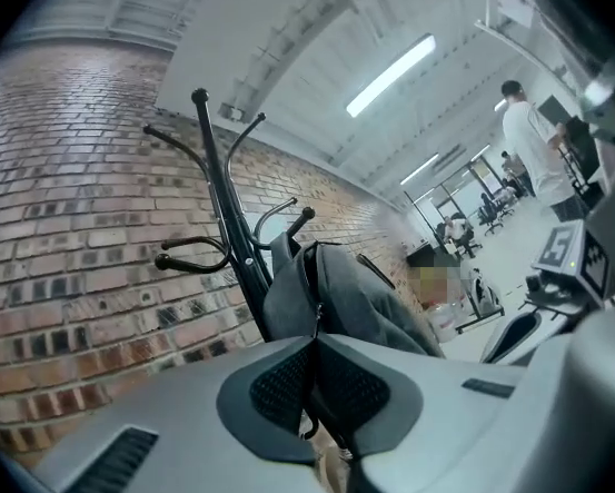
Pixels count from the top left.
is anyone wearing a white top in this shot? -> yes, someone on the right
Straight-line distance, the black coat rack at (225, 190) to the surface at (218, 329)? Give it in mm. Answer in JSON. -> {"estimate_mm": 345}
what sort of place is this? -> looks like an open office or workspace
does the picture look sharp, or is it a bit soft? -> it's a bit soft and hazy, especially towards the background.
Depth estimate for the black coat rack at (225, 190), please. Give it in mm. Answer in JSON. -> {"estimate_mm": 293}
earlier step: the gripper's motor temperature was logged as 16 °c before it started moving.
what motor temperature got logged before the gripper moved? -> 16 °c
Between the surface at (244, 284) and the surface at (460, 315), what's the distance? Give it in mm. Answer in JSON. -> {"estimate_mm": 2437}
